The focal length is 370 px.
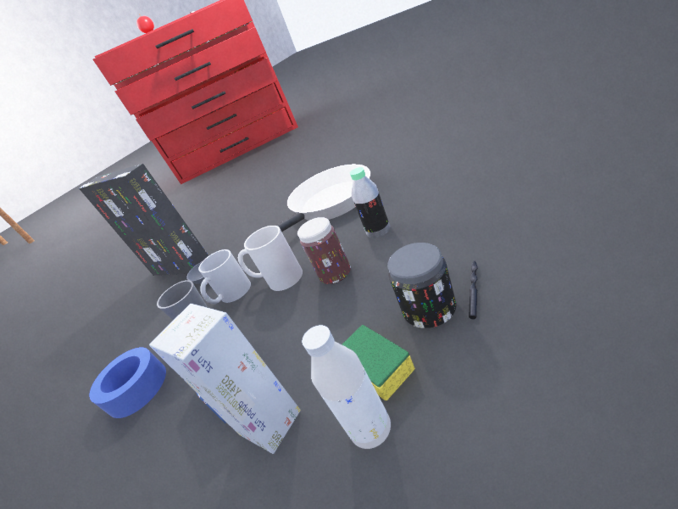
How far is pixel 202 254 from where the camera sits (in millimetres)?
980

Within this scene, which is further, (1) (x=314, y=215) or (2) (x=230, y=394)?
(1) (x=314, y=215)

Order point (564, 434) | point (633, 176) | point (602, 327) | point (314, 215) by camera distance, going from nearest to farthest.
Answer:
point (564, 434), point (602, 327), point (633, 176), point (314, 215)

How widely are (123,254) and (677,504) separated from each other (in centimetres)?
144.3

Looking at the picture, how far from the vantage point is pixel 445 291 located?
0.521 m

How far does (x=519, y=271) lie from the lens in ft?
1.896

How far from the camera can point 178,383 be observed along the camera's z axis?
0.659 meters

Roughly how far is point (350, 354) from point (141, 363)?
0.469 m

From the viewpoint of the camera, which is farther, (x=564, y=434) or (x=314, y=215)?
(x=314, y=215)

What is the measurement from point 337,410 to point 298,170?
3.375ft

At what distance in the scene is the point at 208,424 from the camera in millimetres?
563

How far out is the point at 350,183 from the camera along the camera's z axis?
1.055 m

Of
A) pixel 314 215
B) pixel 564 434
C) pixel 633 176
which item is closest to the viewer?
pixel 564 434

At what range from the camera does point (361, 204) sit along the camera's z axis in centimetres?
75.2

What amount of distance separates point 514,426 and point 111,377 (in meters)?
0.681

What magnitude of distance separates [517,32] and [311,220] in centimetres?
165.5

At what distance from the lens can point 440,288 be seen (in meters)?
0.512

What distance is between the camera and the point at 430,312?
0.529 meters

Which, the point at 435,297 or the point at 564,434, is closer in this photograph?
the point at 564,434

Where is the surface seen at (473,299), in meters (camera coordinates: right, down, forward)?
(0.203, 0.068, 0.554)

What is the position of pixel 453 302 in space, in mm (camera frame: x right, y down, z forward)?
(172, 72, 549)

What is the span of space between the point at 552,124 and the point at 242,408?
94.7cm

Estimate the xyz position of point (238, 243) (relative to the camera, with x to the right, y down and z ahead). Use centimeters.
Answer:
(-27.9, -2.9, 101.9)
